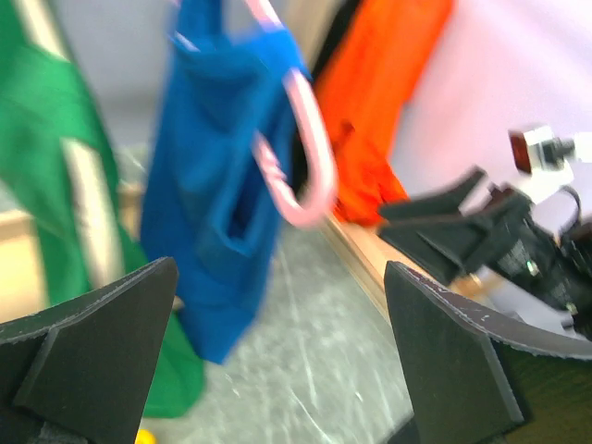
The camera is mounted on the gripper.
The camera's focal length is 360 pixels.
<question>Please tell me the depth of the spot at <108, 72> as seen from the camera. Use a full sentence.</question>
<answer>From the lens, the spot at <108, 72> is about 605 mm away.</answer>
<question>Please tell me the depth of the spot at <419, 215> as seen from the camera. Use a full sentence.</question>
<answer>From the lens, the spot at <419, 215> is about 403 mm away.</answer>
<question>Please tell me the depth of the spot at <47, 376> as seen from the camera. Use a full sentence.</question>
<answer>From the lens, the spot at <47, 376> is about 73 mm away.</answer>
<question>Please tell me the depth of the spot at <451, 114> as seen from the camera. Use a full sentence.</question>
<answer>From the lens, the spot at <451, 114> is about 801 mm away.</answer>
